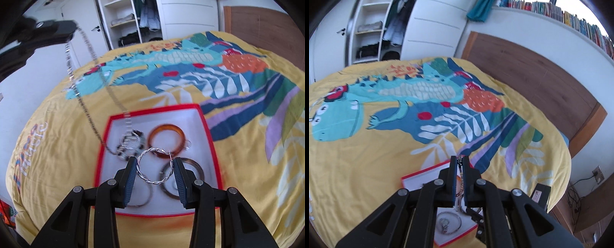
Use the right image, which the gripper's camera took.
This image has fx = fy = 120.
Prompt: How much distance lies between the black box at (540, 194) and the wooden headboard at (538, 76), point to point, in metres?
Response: About 0.878 metres apart.

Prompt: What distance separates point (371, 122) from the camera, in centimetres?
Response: It's roughly 35.5 centimetres from the lens.

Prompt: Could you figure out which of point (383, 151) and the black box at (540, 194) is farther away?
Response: The farther one is point (383, 151).

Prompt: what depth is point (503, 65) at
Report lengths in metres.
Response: Looks like 0.893 metres.

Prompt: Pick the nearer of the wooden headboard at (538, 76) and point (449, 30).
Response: The wooden headboard at (538, 76), it seems.

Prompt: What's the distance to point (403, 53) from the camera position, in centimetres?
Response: Around 106.5 centimetres.

